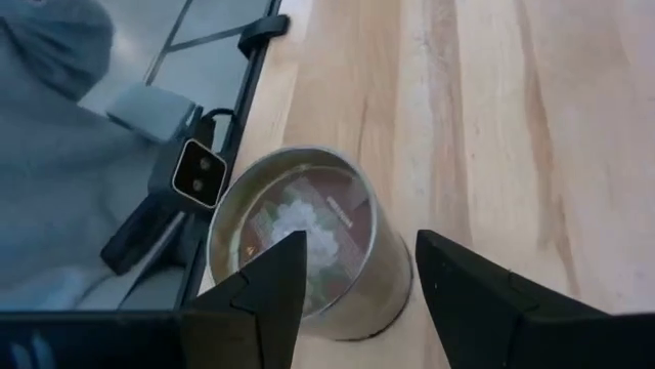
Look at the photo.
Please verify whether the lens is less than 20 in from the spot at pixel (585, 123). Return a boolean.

true

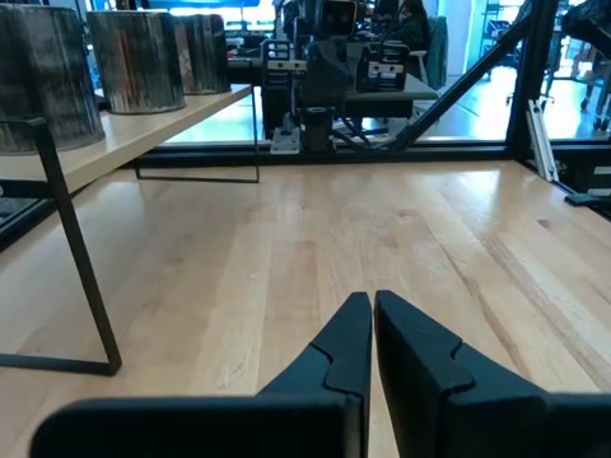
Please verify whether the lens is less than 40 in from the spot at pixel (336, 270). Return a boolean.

true

